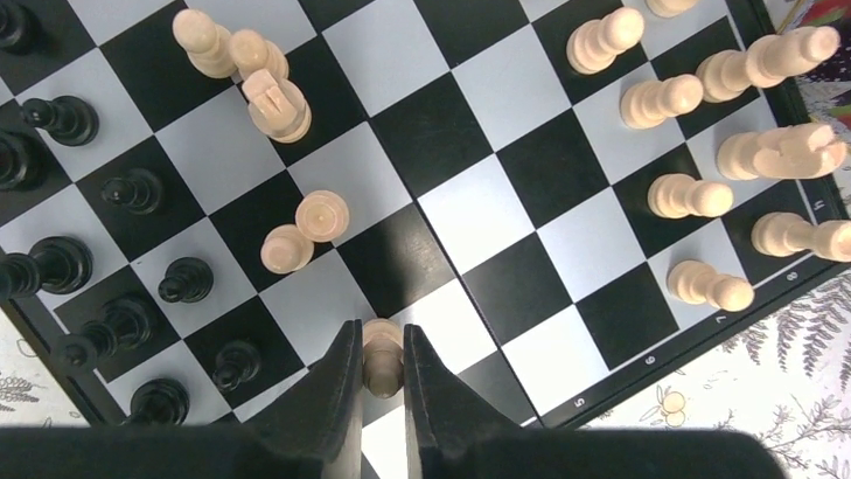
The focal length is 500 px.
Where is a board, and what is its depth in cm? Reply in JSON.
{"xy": [503, 248], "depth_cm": 18.1}
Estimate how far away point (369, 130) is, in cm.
17.0
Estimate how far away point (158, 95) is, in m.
0.16
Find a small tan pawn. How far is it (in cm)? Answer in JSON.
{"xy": [699, 285], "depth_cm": 17.5}
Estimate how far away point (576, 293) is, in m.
0.19
